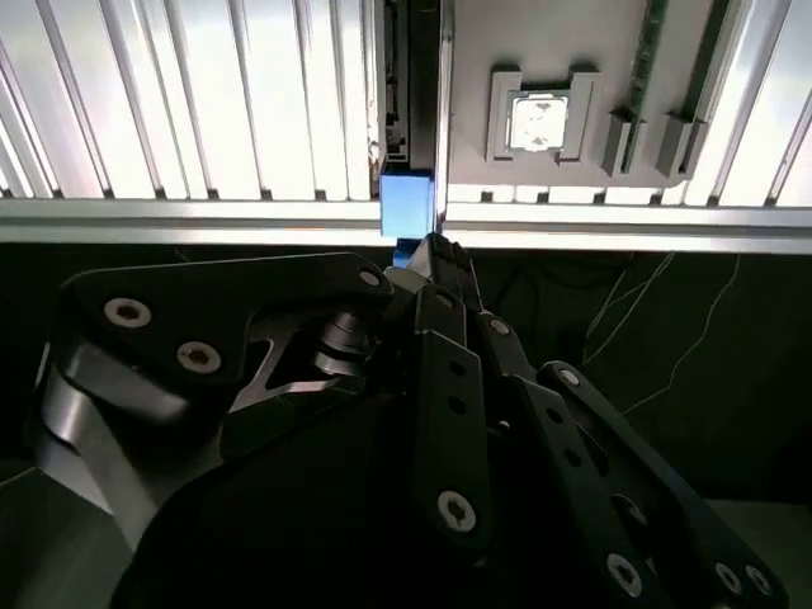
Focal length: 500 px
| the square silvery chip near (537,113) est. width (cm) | 3.4 |
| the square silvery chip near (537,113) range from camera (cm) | 30.6 |
